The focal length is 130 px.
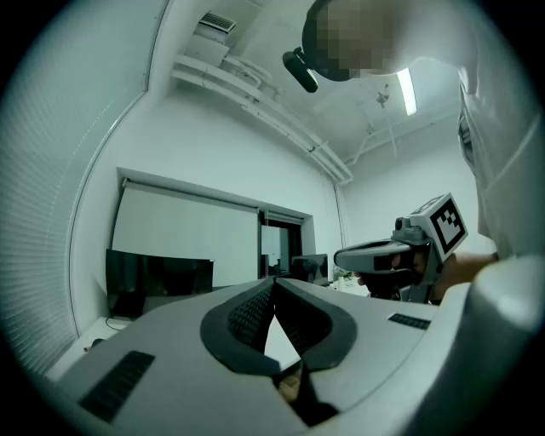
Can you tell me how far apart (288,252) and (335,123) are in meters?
2.459

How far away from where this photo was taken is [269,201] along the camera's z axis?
4.823 ft

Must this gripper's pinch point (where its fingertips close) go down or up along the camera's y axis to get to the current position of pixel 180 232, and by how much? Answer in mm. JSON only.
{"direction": "down", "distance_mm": 81}

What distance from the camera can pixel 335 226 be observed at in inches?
96.99

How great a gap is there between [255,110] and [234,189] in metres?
1.014

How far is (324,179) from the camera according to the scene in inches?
98.36

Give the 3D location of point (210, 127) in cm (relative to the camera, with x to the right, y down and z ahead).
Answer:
(-66.9, -97.6, 115.4)

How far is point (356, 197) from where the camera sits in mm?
2643

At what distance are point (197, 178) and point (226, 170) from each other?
29.4 cm

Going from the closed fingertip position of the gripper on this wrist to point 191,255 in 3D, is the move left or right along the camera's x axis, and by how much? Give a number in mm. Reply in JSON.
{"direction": "left", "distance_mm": 695}

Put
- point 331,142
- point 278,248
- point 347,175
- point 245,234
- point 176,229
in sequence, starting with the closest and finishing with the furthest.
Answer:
point 176,229, point 245,234, point 278,248, point 331,142, point 347,175

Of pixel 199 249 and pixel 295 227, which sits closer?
pixel 199 249

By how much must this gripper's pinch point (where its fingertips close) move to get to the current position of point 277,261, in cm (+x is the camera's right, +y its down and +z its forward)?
(6.7, 63.3, 182.3)

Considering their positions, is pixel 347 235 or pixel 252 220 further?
pixel 347 235

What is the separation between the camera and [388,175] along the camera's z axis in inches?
82.38

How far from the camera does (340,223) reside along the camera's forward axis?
2626 mm

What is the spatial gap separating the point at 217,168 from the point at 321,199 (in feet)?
5.964

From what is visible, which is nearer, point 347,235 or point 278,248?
point 278,248

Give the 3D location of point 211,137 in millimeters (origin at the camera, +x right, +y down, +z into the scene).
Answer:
(-634, -832, 1147)

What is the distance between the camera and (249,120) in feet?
5.009

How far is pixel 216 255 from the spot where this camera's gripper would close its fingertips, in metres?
1.165

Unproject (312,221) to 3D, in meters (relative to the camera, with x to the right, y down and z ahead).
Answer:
(0.640, 0.079, 2.016)

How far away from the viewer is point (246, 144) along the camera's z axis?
1420 mm

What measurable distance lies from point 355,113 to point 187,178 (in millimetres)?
2717

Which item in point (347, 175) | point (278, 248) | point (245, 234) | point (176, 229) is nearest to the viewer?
point (176, 229)

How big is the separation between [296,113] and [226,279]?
7.854 ft

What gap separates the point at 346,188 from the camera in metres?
2.852
